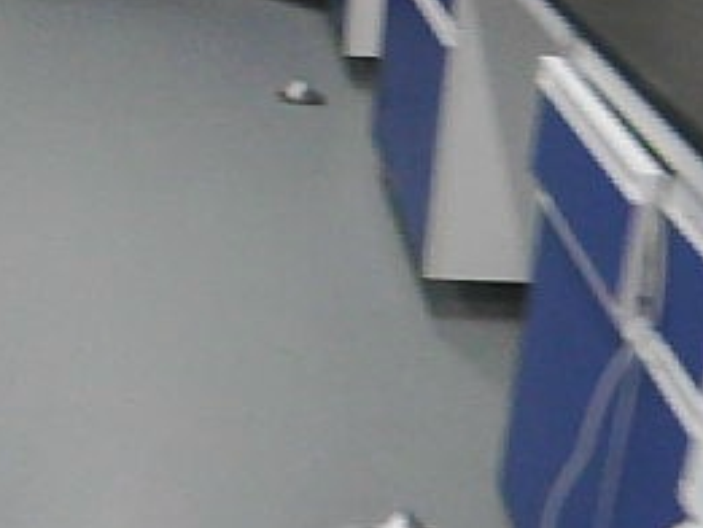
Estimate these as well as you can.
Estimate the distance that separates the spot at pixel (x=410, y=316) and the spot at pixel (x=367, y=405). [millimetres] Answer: Roughly 335 mm.
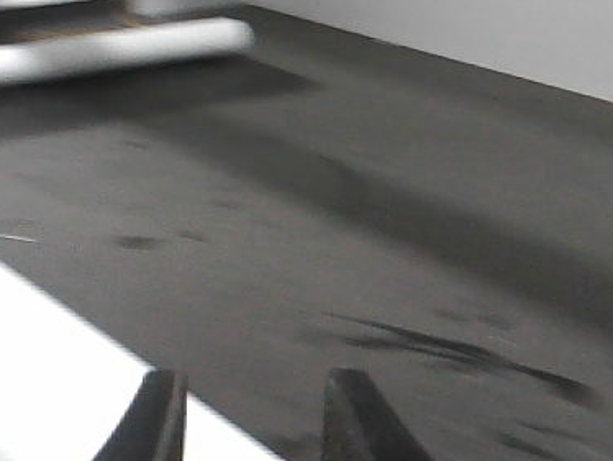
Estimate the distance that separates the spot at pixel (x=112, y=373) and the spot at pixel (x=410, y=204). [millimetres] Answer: Roughly 330 mm.
